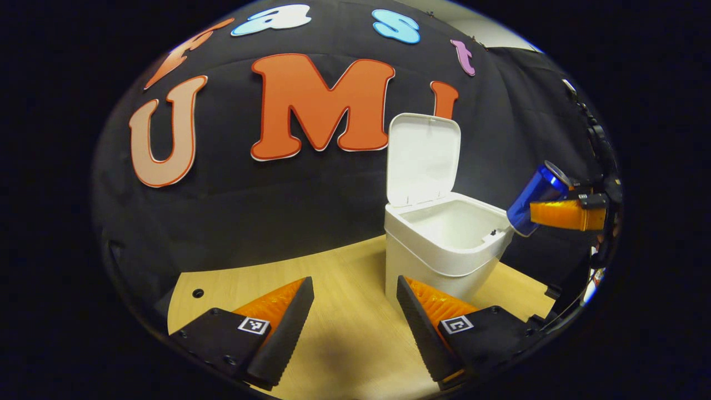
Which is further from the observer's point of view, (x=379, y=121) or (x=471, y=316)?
(x=379, y=121)

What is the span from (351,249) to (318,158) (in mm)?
356

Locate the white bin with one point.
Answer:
[447, 224]

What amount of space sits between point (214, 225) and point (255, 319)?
0.431 metres

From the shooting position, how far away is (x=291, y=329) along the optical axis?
0.253ft

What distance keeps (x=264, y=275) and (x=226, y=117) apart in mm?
498

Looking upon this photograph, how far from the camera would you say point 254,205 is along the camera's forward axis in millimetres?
394

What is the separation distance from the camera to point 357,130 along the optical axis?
0.398 metres

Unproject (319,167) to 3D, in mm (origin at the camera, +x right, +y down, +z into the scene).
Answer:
(-86, -103, 425)

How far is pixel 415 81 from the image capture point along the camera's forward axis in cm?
37.8

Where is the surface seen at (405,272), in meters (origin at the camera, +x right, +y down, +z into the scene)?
(0.086, 0.131, 0.273)

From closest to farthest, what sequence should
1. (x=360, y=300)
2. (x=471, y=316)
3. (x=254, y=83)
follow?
(x=471, y=316), (x=254, y=83), (x=360, y=300)

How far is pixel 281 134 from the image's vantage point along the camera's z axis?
12.90 inches

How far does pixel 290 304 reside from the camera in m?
0.095

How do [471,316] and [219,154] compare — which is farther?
[219,154]

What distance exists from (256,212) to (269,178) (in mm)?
108

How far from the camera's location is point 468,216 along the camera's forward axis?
321 mm

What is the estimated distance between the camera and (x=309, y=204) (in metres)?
0.458

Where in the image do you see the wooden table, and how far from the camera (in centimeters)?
(345, 266), 50.8 centimeters
